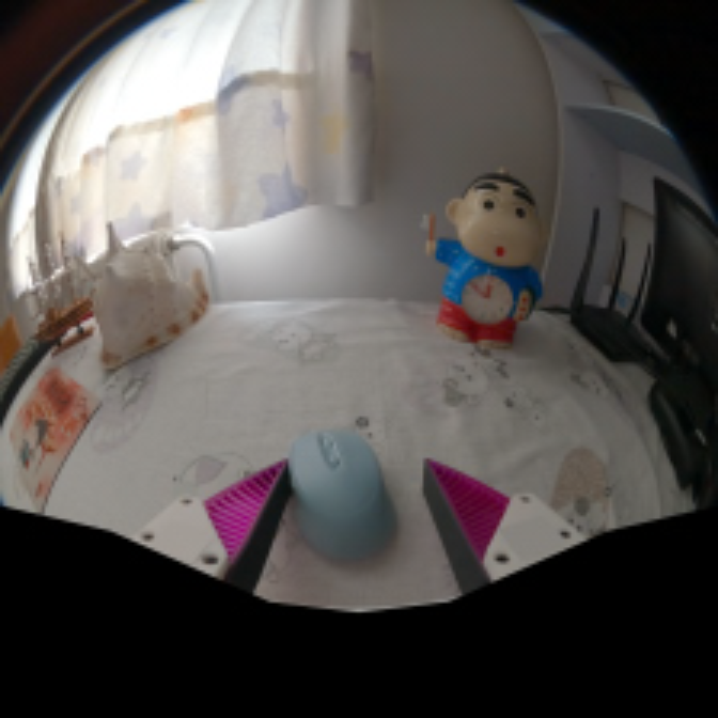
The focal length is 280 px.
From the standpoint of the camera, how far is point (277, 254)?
61.0cm

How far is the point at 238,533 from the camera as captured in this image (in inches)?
3.13

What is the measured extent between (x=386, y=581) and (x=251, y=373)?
23.5 cm

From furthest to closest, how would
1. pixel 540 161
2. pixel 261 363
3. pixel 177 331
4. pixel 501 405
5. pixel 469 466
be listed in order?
pixel 540 161 > pixel 177 331 > pixel 261 363 > pixel 501 405 > pixel 469 466

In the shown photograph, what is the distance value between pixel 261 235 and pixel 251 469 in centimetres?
55.5

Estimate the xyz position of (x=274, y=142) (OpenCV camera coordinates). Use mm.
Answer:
(-151, -381, 368)

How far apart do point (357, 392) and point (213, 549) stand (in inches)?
8.26

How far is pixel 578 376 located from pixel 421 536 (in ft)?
0.995

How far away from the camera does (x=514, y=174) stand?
457mm

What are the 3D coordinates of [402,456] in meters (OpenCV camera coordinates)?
(0.034, 0.078, 0.211)

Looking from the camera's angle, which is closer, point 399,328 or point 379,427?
point 379,427

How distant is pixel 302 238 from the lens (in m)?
0.588

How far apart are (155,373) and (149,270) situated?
5.51 inches

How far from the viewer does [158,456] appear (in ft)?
0.612

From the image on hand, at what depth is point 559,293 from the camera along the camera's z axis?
0.586m

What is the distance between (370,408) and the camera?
0.251m

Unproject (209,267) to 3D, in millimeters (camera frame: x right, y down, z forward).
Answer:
(-346, -209, 560)

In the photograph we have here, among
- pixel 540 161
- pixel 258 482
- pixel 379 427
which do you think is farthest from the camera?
pixel 540 161

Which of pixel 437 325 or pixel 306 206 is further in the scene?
pixel 306 206

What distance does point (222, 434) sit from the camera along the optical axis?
0.218m

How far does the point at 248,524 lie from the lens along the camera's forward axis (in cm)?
8.7

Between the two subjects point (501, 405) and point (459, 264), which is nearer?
point (501, 405)

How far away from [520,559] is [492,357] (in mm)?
292
